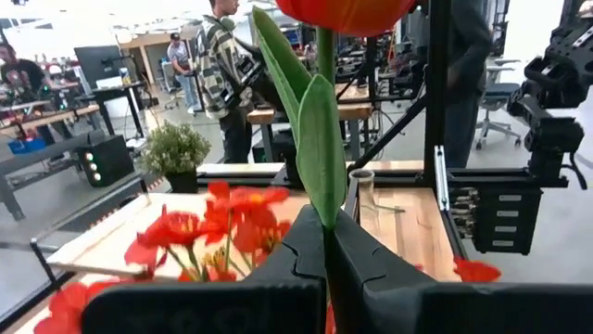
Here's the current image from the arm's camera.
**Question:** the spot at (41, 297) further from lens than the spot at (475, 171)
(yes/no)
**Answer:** No.

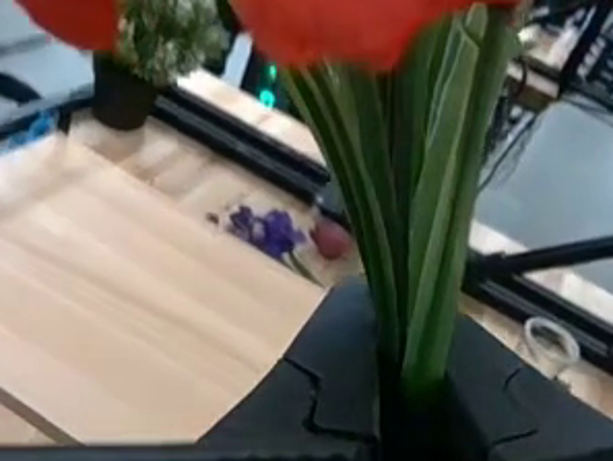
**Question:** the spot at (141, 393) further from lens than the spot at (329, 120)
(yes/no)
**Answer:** Yes.

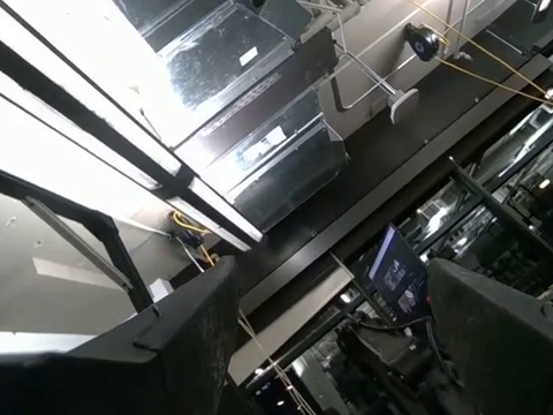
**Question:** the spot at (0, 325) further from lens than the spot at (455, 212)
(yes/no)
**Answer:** No.

